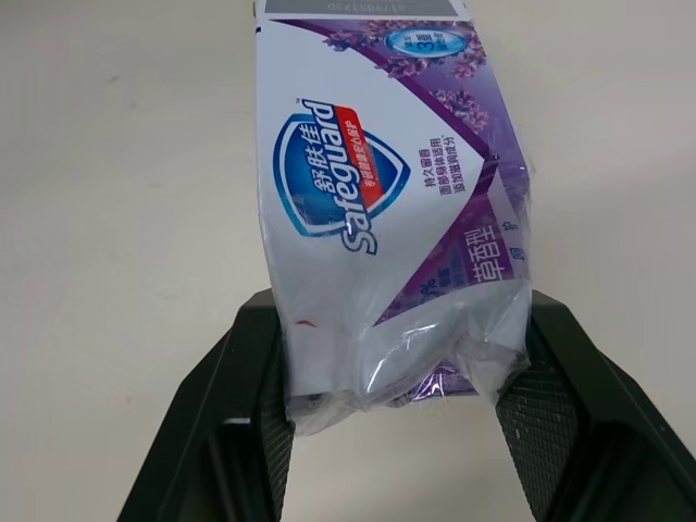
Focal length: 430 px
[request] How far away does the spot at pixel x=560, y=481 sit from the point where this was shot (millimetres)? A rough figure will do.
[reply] 66 millimeters, roughly.
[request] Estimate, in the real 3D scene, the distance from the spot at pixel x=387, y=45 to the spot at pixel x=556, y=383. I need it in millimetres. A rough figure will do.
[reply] That's roughly 85 millimeters.
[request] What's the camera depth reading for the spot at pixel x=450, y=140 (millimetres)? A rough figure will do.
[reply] About 91 millimeters.
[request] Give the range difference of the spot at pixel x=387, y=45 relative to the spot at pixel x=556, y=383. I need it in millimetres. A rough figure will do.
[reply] Roughly 39 millimeters farther from the camera.
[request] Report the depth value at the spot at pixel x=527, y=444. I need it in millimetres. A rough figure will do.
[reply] Its depth is about 74 millimeters.
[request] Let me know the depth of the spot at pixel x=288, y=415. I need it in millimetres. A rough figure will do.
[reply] 73 millimeters or so.
